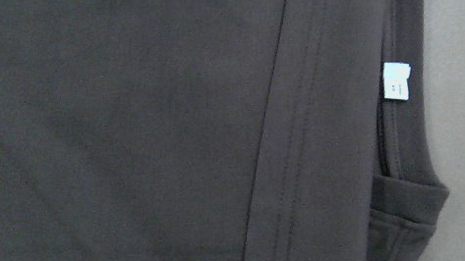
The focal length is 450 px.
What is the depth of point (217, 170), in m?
0.22
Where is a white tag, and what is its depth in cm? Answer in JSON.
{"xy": [396, 74], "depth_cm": 22.3}
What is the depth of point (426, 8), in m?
0.23
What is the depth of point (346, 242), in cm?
21.1
